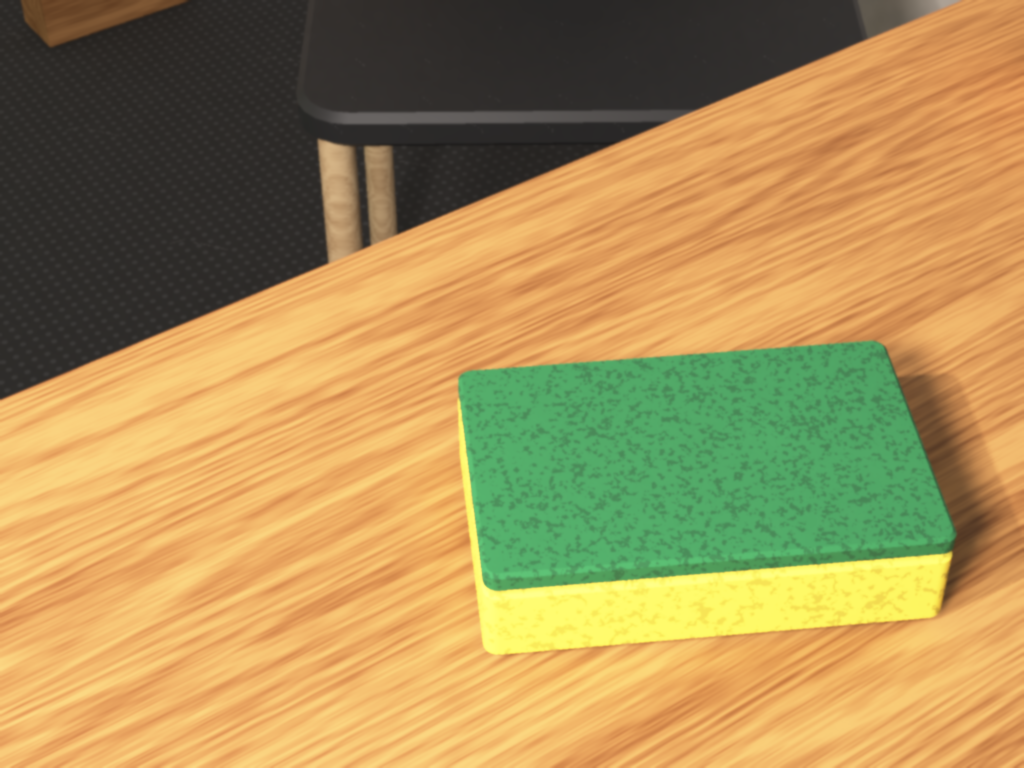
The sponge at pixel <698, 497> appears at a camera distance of 45.8 cm.
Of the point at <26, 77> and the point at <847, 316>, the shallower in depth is the point at <847, 316>.
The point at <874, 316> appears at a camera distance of 55.3 cm.
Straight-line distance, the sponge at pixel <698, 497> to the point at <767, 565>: 2.4 cm.
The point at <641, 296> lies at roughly 56.0 cm from the camera.
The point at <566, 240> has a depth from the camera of 58.0 cm.
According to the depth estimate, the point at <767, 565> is 44.7 cm from the camera.
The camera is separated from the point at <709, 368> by 49.2 cm.
